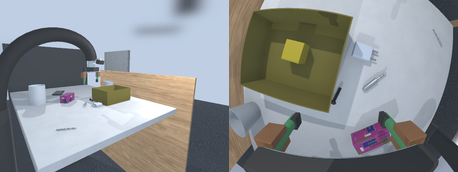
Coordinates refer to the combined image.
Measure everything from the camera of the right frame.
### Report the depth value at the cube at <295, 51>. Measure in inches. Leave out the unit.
7.1

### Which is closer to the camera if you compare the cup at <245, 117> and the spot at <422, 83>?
cup at <245, 117>

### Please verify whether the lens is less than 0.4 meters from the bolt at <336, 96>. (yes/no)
yes

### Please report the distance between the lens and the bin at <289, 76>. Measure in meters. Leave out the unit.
0.230

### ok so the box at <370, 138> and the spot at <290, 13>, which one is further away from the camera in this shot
box at <370, 138>

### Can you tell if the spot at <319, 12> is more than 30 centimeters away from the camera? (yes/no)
no

